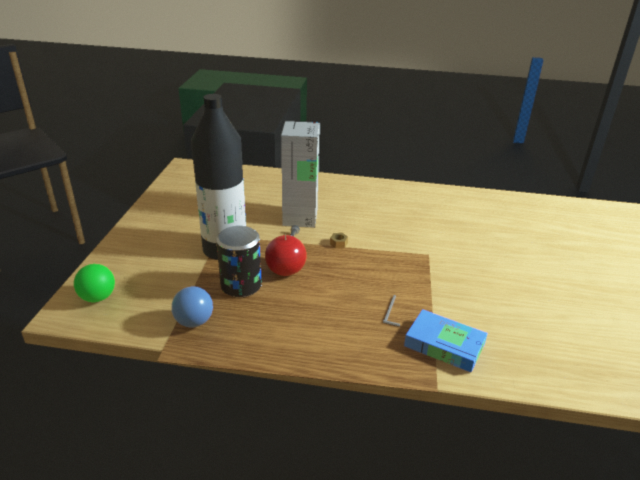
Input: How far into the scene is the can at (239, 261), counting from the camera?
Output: Around 963 mm.
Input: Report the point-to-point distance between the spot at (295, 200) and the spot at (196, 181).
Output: Around 227 mm.
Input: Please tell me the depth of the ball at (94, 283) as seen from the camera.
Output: Around 953 mm.
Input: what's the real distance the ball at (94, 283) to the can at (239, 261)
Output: Around 244 mm.
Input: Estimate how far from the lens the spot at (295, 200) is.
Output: Around 1177 mm.
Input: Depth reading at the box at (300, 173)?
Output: Around 1142 mm.
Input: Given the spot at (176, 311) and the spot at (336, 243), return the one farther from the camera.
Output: The spot at (336, 243).
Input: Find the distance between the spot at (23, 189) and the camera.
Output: Around 3170 mm.
